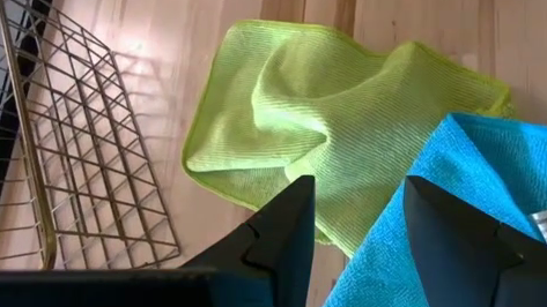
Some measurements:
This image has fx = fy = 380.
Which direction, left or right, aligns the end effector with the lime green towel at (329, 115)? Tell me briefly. From what I can see, left.
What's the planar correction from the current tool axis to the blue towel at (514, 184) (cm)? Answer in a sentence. Move 8 cm right and 3 cm down.
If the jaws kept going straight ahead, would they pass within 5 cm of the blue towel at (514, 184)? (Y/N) N
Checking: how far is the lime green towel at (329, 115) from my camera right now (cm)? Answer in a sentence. It's about 24 cm away.
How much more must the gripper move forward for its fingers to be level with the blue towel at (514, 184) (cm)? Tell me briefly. 6 cm from the fingertips.
